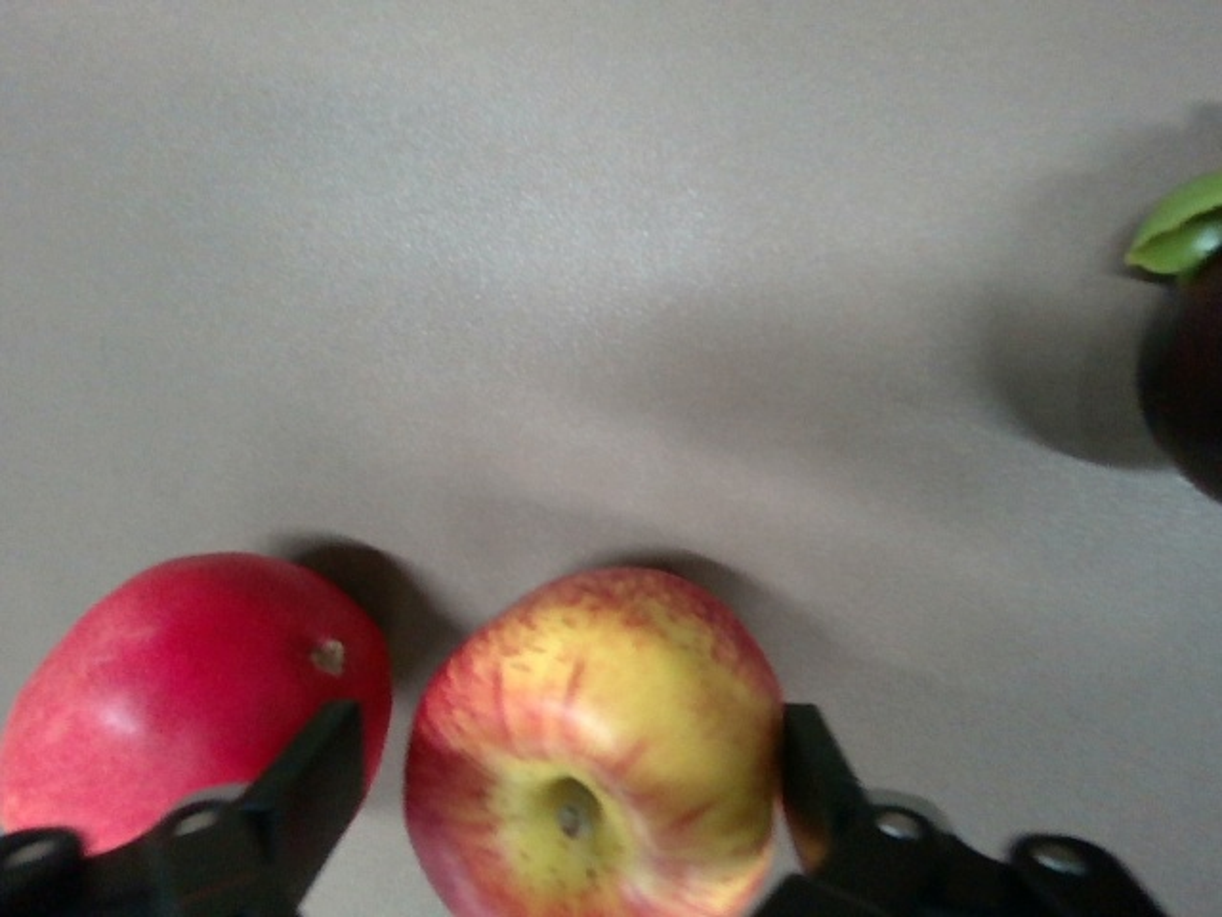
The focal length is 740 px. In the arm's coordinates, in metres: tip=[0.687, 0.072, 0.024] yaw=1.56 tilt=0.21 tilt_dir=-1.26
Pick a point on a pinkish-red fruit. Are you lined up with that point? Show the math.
Pinkish-red fruit: at (184, 698)
Going straight down, the gripper lands at: (570, 746)
Error right in the picture ≈ -0.064 m
Error up in the picture ≈ 0.024 m
Picture right, in the arm's axes = (cos(yaw), sin(yaw)) = (cos(1.56), sin(1.56)) = (0.011, 1.000)
Picture up, in the arm's axes = (-sin(yaw), cos(yaw)) = (-1.000, 0.011)
Move = error right * picture right + error up * picture up = -0.064 * (0.011, 1.000) + 0.024 * (-1.000, 0.011) = (-0.025, -0.064) m
New position = tip + move = (0.687, 0.072) + (-0.025, -0.064) = (0.662, 0.008) m
Length of the move = sqrt((-0.025)^2 + (-0.064)^2) = 0.069 m
Lined up (within 0.02 m)? 0.069 >= 0.02, so no
